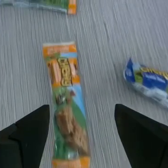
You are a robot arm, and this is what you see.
horizontal and vertical TCP correction for the blue bar at (x=166, y=88) ... right by 8.7 cm; up by 0.1 cm
the blue bar at (x=166, y=88) ahead of fingertips along the gripper's pointing direction ... 4.4 cm
forward gap from the fingertips along the gripper's axis to the green-orange bar at (x=66, y=107) ... 4.1 cm
